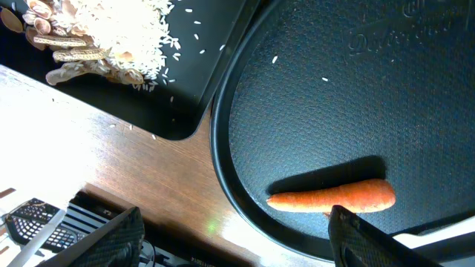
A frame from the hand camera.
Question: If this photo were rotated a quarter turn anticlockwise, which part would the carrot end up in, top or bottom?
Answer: Top.

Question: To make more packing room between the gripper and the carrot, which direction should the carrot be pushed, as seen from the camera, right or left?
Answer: Right.

